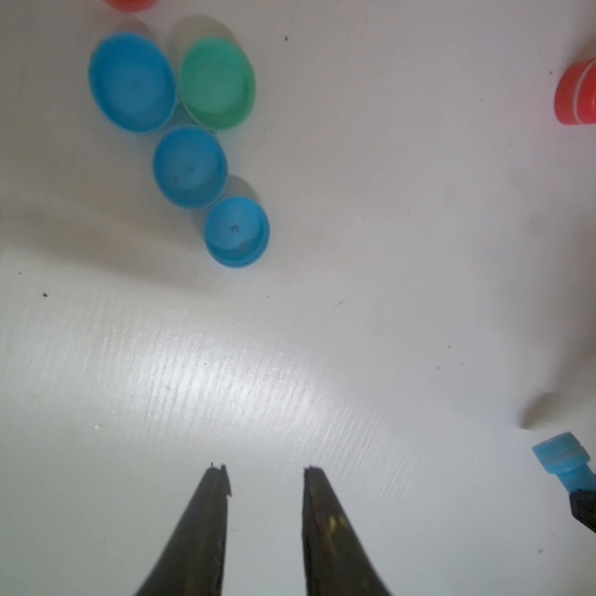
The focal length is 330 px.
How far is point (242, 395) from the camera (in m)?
0.162
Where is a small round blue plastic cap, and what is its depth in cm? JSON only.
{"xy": [132, 81], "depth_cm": 10.8}
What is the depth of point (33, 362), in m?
0.129
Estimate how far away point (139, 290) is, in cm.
13.2
